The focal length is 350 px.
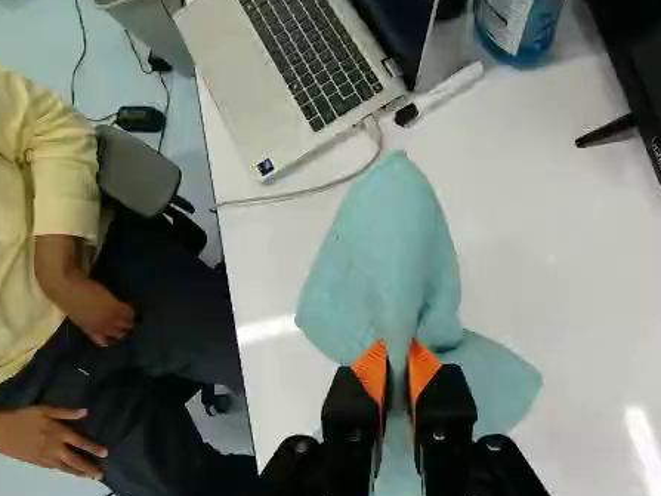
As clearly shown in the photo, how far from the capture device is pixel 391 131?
1.460ft

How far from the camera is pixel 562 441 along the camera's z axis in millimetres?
293

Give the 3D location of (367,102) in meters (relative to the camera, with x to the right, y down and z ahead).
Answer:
(0.048, -0.174, 0.451)

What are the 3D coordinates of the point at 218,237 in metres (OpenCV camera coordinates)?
(-0.406, -0.031, 1.420)

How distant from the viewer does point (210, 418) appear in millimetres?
1237

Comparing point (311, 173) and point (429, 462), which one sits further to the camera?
point (311, 173)

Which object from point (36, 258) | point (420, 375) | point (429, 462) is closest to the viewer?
point (429, 462)

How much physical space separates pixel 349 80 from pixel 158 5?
1.192 metres

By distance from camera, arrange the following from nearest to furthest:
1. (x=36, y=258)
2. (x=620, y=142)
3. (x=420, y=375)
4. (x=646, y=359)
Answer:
(x=420, y=375)
(x=646, y=359)
(x=620, y=142)
(x=36, y=258)

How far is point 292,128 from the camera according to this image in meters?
0.474

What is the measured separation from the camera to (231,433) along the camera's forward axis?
119.9 cm

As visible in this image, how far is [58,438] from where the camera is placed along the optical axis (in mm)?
636

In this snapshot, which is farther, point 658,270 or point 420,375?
point 658,270

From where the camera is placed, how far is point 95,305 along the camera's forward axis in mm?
610

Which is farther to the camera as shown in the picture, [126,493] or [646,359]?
[126,493]

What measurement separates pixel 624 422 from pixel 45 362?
33.38 inches

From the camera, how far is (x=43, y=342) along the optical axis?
2.136 feet

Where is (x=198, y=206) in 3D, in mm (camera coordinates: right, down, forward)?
(-495, -151, 1507)

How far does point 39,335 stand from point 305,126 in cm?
55.7

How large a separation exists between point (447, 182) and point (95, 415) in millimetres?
715

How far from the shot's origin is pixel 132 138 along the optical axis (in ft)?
2.159

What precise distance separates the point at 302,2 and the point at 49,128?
1.340 feet

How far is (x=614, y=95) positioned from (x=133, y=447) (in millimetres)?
894
